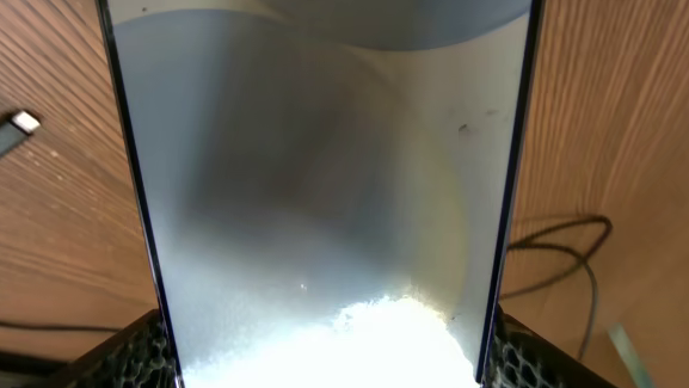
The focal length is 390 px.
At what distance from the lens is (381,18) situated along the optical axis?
6.4 cm

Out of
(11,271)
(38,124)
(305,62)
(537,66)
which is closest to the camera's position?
(305,62)

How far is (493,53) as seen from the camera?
0.07 metres

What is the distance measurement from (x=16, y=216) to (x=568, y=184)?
0.37 meters

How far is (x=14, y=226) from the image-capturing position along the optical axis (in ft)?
0.74

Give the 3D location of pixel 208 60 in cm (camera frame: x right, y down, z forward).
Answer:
(-2.3, -2.3, 6.5)

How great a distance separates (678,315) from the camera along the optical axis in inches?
22.27

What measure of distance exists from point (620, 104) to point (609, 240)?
9.02 inches

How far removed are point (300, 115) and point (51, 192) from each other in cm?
20.9

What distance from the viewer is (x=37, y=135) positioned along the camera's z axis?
6.92 inches

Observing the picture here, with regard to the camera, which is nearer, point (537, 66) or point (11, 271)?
point (537, 66)

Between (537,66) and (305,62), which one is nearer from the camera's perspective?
(305,62)

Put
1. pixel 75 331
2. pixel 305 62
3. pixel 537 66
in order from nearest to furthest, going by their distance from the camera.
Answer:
pixel 305 62
pixel 537 66
pixel 75 331

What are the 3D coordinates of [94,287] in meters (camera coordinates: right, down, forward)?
(-0.200, 0.075, 0.304)

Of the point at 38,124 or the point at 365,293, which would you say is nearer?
the point at 365,293

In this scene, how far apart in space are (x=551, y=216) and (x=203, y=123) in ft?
1.10

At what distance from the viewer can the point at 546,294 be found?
52.4cm

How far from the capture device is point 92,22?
0.14 meters

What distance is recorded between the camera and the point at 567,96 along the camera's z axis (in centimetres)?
21.4

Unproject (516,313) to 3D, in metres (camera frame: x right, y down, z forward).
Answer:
(0.256, 0.178, 0.581)

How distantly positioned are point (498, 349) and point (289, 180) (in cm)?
5.9

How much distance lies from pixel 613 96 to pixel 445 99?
206 mm

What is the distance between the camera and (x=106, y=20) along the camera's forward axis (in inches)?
2.45
